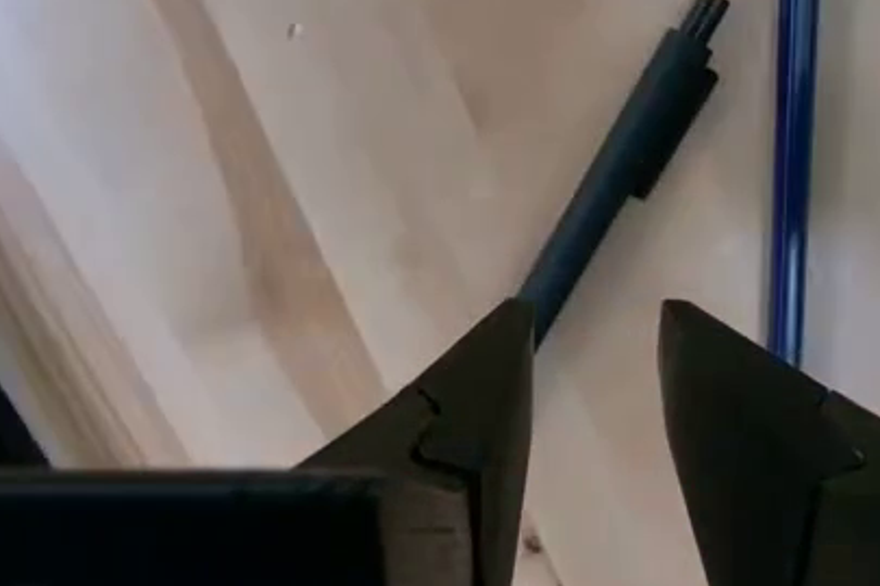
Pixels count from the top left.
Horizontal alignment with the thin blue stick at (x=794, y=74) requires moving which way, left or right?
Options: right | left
right
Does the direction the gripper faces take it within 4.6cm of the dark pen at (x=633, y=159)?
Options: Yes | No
Yes
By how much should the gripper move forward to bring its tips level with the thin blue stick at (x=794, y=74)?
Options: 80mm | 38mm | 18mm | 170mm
38mm
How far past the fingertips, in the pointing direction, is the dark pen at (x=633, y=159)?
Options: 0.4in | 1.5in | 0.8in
1.5in
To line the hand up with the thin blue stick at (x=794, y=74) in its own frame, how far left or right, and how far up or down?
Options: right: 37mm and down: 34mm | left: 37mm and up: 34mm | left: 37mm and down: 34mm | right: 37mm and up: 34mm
right: 37mm and up: 34mm
